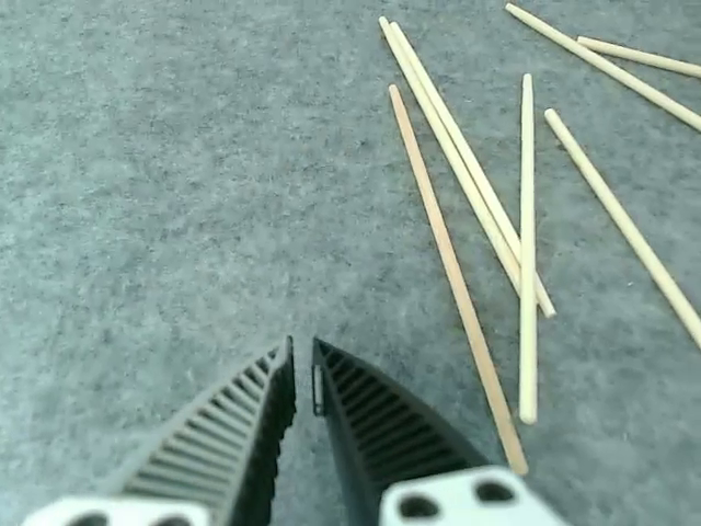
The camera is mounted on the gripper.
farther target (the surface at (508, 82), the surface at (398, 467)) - the surface at (508, 82)
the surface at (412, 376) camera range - 184 millimetres
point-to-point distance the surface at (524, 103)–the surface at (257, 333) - 184 millimetres
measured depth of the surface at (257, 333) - 190 millimetres
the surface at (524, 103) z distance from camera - 261 millimetres
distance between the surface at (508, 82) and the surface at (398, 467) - 243 millimetres
